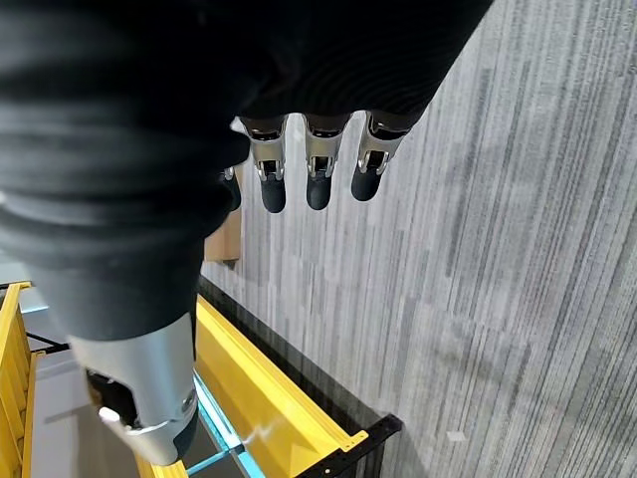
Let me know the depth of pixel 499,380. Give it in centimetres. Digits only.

56.6

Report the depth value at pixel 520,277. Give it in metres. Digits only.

0.511

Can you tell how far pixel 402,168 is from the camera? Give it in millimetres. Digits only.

625

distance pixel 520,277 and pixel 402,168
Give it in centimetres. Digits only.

28.3

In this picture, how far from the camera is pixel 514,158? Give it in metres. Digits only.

0.486

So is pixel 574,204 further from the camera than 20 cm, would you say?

yep

